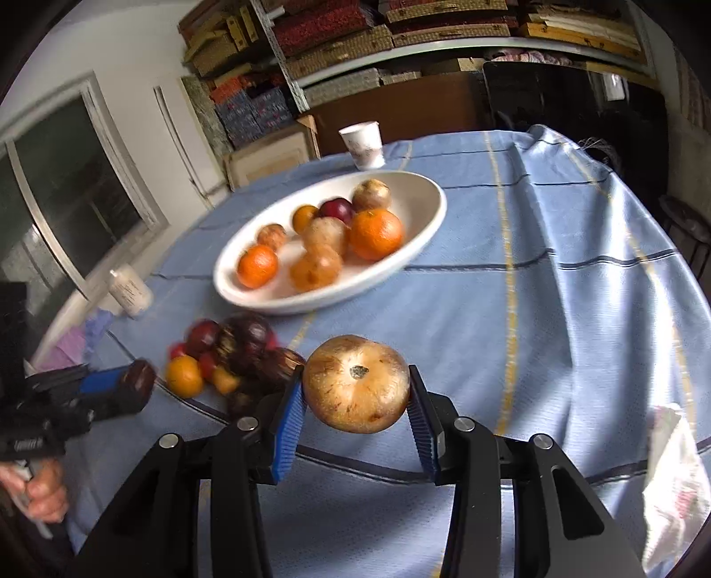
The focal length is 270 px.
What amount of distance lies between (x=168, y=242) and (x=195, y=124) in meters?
0.76

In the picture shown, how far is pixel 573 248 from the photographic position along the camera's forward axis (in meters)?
0.18

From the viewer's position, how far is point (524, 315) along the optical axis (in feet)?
0.53

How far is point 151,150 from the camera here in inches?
39.25

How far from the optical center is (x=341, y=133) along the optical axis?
434mm

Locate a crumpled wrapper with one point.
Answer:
(676,480)

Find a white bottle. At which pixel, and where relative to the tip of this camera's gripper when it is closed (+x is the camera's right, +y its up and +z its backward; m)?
[130, 289], offset (-0.389, 0.060, -0.218)

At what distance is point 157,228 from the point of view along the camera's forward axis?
1178 millimetres

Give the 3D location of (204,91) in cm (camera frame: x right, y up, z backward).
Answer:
(-97.9, 135.4, -114.7)

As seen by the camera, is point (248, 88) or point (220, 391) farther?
point (248, 88)

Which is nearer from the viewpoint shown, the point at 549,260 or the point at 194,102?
the point at 549,260

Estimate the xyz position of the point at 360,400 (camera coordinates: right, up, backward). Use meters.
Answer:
(0.001, -0.036, -0.097)

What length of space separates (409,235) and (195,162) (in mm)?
1632

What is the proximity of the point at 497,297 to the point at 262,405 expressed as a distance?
0.17m

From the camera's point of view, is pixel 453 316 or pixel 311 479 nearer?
pixel 311 479

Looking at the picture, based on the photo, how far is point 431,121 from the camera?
3.273 ft

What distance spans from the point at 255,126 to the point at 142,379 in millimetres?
1708

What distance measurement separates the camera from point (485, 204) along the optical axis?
0.27 meters

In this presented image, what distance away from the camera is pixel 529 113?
2.447 ft
